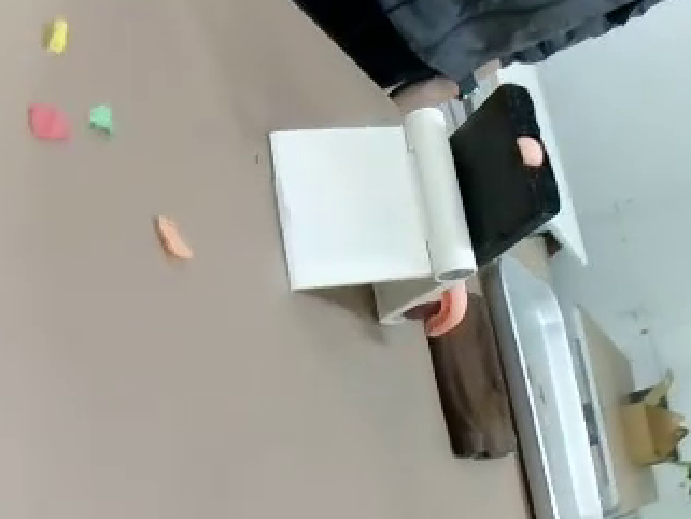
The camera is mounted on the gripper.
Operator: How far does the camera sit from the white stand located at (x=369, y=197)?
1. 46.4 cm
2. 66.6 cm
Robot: 1
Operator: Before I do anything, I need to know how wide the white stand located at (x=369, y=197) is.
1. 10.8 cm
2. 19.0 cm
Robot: 1
